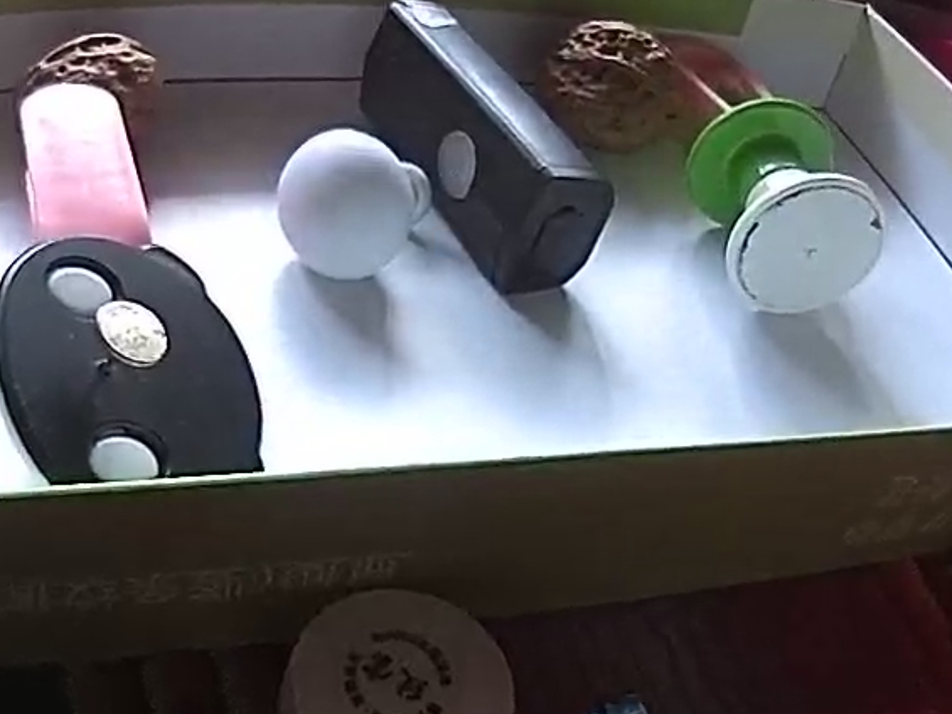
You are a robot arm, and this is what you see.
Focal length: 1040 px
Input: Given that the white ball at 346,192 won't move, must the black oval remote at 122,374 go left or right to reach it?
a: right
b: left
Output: a
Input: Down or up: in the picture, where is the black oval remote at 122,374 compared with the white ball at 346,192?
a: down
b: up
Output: a
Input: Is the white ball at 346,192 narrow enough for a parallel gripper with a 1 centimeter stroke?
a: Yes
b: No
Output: b
